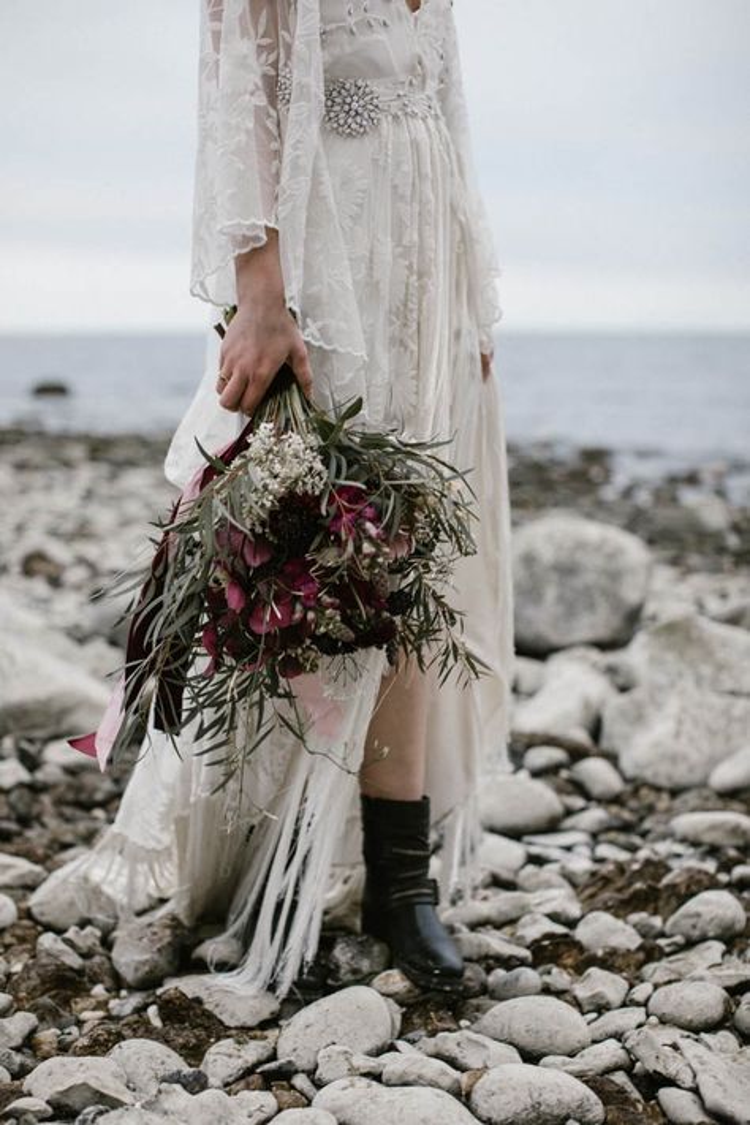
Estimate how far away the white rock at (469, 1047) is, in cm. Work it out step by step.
Edge pixels: (416, 1043), (521, 1061)
Physical span: about 18.5 cm
Span in pixels = sqrt((521 - 416)^2 + (1061 - 1043)^2) = 107 px
Focal length: about 1200 px
Depth = focal length * physical span / span in pixels = 1200 * 18.5 / 107 = 207.5 cm
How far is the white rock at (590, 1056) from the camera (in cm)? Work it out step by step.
Edge pixels: (540, 1066), (620, 1043)
Physical span: about 14.3 cm
Span in pixels = sqrt((620 - 540)^2 + (1066 - 1043)^2) = 83 px
Depth = focal length * physical span / span in pixels = 1200 * 14.3 / 83 = 206.7 cm
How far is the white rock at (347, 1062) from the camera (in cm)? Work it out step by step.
Edge pixels: (313, 1074), (382, 1064)
Physical span: about 11.6 cm
Span in pixels = sqrt((382 - 313)^2 + (1074 - 1064)^2) = 70 px
Depth = focal length * physical span / span in pixels = 1200 * 11.6 / 70 = 198.9 cm
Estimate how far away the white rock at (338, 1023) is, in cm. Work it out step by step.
Edge pixels: (275, 1047), (400, 1016)
Physical span: about 22.9 cm
Span in pixels = sqrt((400 - 275)^2 + (1047 - 1016)^2) = 129 px
Depth = focal length * physical span / span in pixels = 1200 * 22.9 / 129 = 213.0 cm
